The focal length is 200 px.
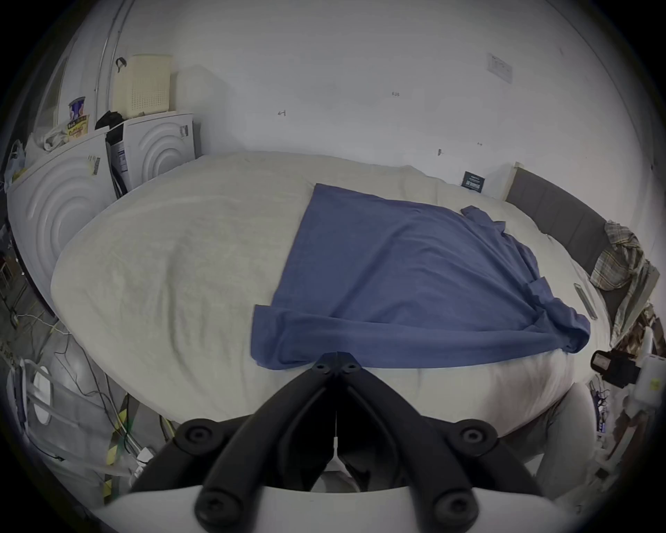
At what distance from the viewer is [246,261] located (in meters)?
0.263

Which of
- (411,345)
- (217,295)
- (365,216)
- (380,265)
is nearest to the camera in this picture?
(411,345)

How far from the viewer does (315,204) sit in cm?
41.6

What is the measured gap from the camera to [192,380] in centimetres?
13.6

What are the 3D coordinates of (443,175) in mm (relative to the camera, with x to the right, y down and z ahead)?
(713, -592, 1061)

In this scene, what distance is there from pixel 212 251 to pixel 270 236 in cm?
9.9

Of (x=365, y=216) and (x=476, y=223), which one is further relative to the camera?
(x=476, y=223)

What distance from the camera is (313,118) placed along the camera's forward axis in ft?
3.098

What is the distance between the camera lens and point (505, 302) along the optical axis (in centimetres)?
25.1

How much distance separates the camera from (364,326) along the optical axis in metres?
0.188

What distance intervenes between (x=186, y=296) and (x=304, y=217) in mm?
249

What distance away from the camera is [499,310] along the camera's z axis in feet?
0.783

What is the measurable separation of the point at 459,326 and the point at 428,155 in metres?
1.176

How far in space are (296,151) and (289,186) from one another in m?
0.770

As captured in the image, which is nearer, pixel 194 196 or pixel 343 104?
pixel 194 196

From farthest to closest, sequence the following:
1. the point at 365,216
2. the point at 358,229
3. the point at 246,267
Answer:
the point at 365,216, the point at 358,229, the point at 246,267

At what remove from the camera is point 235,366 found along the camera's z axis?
157 mm

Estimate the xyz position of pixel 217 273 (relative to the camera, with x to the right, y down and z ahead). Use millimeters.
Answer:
(-157, 9, 239)

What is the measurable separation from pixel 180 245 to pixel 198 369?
0.225 m

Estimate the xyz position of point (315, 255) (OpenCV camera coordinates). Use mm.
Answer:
(-27, -18, 291)

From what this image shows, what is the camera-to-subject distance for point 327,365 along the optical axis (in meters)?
0.093

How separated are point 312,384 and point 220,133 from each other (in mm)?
1533
